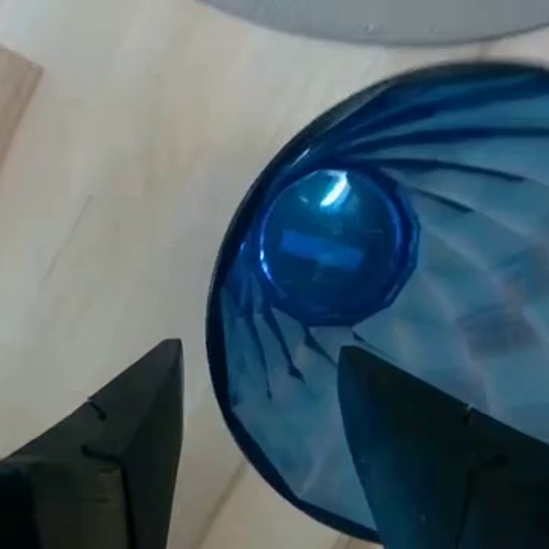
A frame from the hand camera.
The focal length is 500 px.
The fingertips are 3.5 inches off the table.
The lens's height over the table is 7.6 inches.
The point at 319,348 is 0.0 inches above the table.
